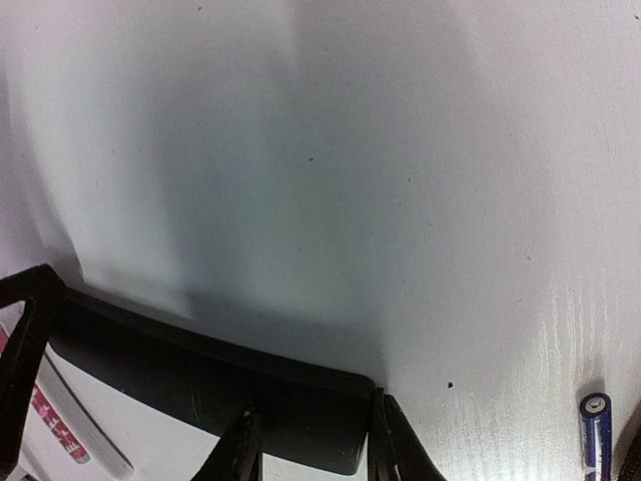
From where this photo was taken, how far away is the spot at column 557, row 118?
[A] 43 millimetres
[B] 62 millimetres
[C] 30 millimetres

B

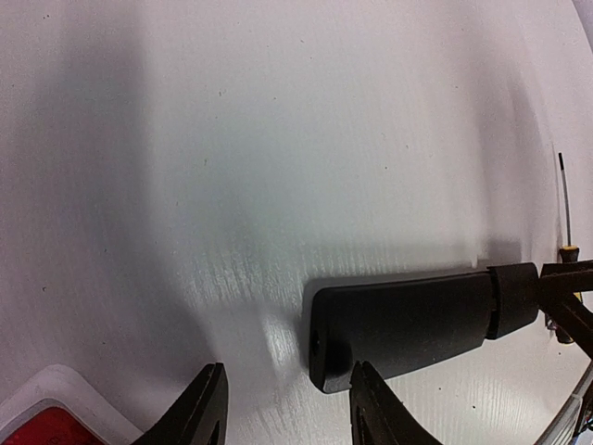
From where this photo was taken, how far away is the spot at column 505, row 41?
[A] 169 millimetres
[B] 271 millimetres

A

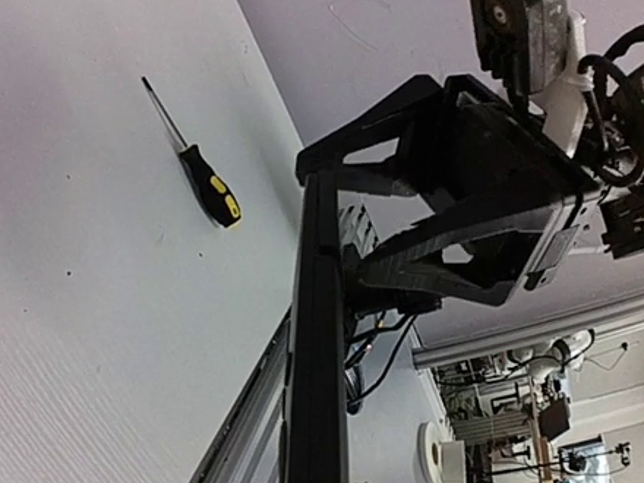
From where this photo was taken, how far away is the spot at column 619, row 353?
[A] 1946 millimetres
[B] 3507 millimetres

B

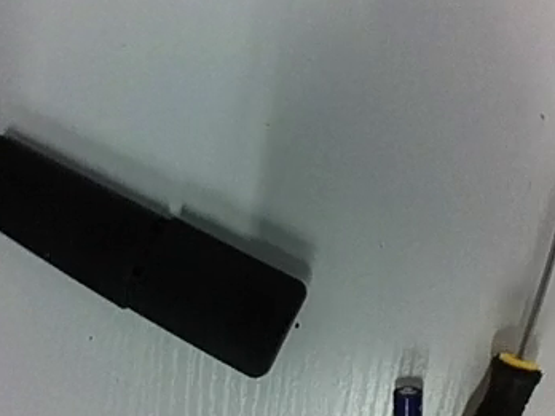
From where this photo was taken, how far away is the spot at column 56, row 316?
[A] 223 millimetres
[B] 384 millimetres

A

